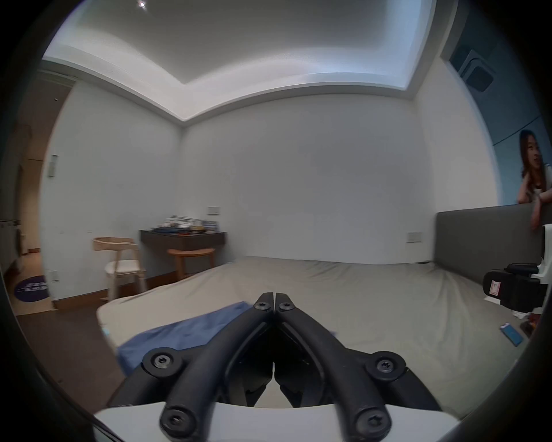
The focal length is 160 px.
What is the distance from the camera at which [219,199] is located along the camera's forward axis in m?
1.849

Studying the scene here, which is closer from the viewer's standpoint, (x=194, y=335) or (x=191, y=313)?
(x=194, y=335)

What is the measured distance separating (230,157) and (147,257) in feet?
5.443

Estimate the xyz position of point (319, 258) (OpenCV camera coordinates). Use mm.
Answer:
(411, 350, 1506)

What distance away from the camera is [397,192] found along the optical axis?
1.277 m

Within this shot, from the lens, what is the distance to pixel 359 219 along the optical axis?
4.584 feet

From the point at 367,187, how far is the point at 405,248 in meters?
0.703

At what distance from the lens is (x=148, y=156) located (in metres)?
1.608

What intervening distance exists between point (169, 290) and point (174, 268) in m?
1.590

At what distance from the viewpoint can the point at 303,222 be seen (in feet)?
5.106

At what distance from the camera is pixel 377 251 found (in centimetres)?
133.7

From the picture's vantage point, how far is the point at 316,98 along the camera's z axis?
4.941 ft

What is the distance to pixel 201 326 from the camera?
18.45 inches

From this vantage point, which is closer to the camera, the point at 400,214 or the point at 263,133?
the point at 400,214

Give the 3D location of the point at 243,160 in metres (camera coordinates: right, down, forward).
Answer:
(-0.380, -0.699, 1.754)

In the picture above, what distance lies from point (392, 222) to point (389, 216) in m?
0.065

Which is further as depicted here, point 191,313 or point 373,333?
point 191,313

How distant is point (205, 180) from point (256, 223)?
35.97 inches

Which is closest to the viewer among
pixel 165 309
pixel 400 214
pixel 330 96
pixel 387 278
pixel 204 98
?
pixel 165 309

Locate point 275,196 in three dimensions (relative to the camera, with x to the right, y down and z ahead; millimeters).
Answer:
(-7, -261, 1639)

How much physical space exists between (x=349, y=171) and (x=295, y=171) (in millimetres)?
530

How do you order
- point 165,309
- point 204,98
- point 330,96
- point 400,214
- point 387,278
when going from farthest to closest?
point 204,98 → point 330,96 → point 400,214 → point 387,278 → point 165,309

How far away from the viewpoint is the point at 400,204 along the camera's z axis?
50.00 inches
